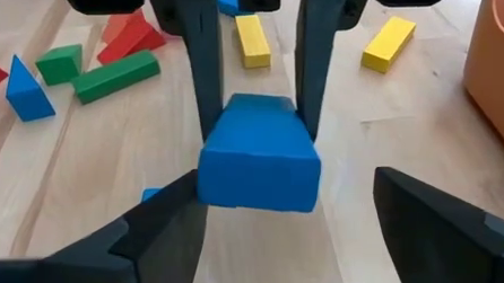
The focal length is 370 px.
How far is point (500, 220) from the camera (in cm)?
7.0
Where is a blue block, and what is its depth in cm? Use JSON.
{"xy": [258, 157], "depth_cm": 8.6}
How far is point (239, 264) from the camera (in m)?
0.214
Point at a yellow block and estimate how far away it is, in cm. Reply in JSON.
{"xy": [383, 49], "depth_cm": 33.6}
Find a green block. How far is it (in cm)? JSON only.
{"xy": [116, 76], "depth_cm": 31.7}
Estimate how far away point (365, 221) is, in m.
0.231
